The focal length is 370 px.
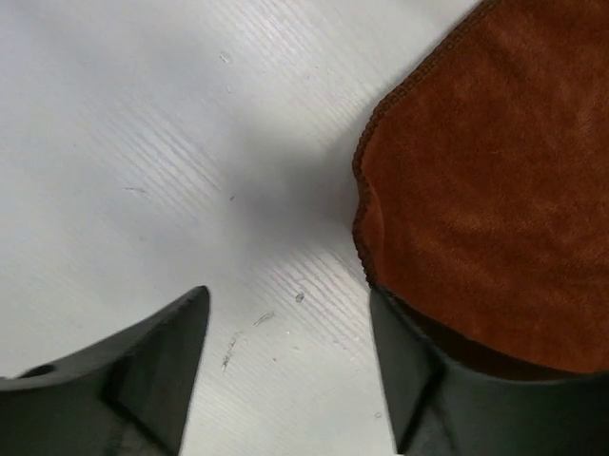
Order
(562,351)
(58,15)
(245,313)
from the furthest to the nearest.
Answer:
(562,351)
(245,313)
(58,15)

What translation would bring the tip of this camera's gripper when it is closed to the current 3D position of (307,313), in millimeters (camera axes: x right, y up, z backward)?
(7, -19, -48)

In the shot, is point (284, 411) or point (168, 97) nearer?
point (168, 97)

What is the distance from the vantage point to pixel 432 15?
0.16m

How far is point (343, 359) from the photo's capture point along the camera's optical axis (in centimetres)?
20.6

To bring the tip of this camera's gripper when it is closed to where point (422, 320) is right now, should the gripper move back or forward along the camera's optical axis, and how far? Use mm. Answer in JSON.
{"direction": "back", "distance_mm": 43}

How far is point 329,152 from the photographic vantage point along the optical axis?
0.17m

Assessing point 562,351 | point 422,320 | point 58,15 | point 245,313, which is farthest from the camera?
point 562,351

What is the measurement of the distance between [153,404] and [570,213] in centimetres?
20.6

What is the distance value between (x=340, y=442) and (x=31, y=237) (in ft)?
0.66

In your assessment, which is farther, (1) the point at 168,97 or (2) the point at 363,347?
(2) the point at 363,347

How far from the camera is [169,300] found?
0.621 feet

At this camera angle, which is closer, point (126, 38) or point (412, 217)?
point (126, 38)

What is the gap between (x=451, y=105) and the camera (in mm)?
170

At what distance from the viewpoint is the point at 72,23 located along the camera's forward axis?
15.1 centimetres

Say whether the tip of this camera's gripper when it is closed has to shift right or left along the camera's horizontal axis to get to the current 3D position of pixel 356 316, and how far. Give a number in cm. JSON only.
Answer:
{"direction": "right", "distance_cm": 3.3}

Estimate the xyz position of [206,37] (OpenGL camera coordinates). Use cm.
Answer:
(-4.4, 8.2, -15.5)

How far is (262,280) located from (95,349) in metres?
0.11

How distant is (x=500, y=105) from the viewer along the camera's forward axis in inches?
6.77

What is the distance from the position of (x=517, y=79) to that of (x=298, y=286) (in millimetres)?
143

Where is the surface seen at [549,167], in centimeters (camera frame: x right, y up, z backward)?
(11.8, 3.2, -18.2)

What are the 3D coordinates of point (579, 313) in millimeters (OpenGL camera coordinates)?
(153, -46, -208)

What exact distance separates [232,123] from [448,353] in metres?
0.13

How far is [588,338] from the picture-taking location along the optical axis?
0.699ft

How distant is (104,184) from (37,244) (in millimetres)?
46

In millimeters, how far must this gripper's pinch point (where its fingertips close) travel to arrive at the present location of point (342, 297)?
54

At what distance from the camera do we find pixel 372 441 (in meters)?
0.23
